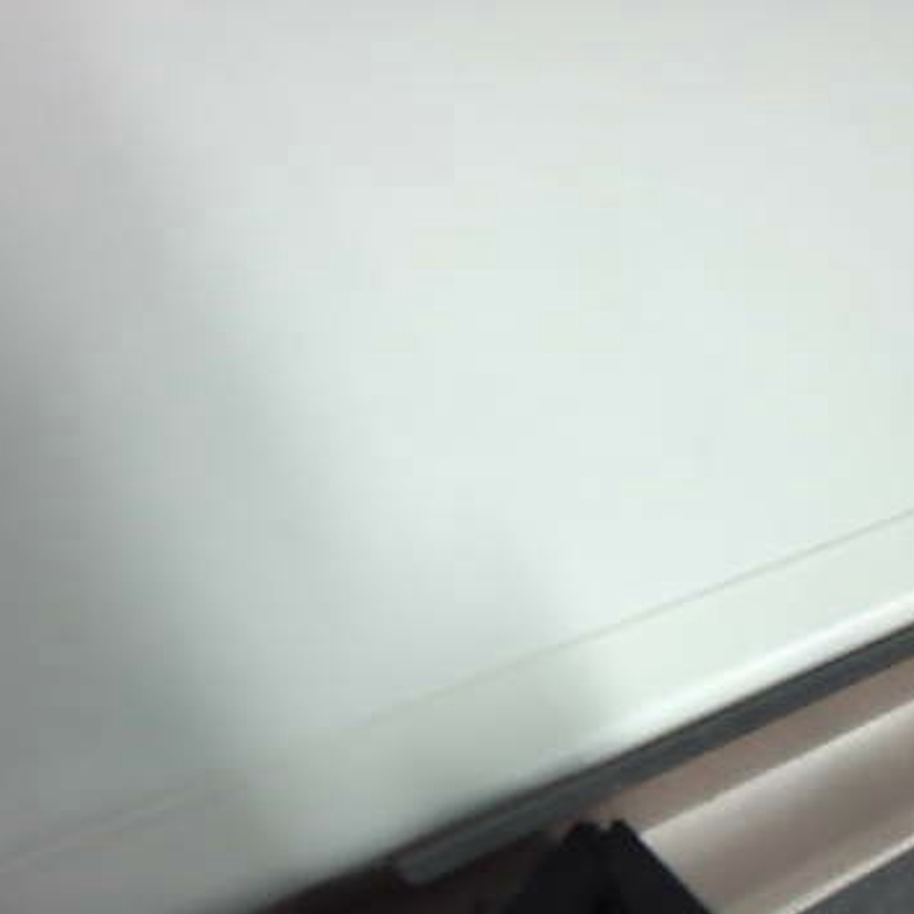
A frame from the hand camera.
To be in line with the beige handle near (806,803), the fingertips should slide 0.025 m right.
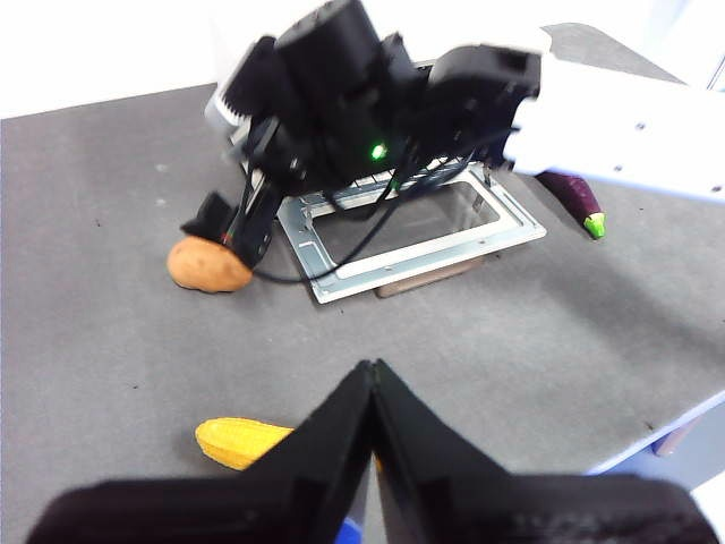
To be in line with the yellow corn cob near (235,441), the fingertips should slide 0.114 m left.
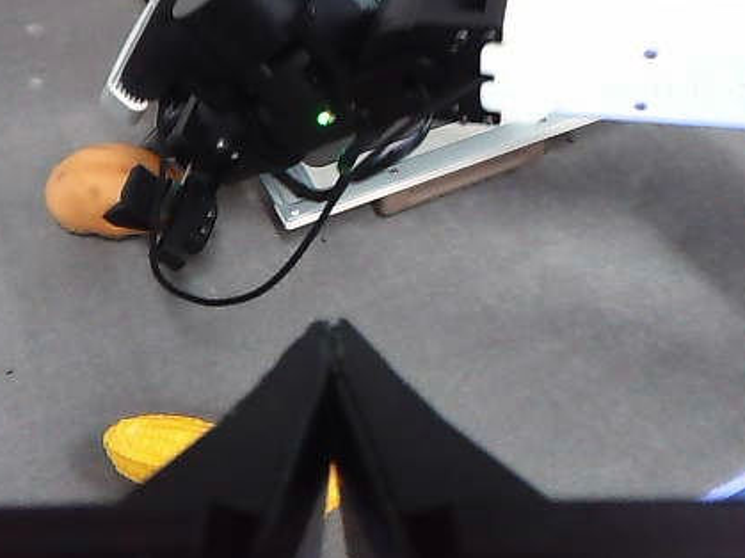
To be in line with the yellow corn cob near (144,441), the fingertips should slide 0.101 m left.
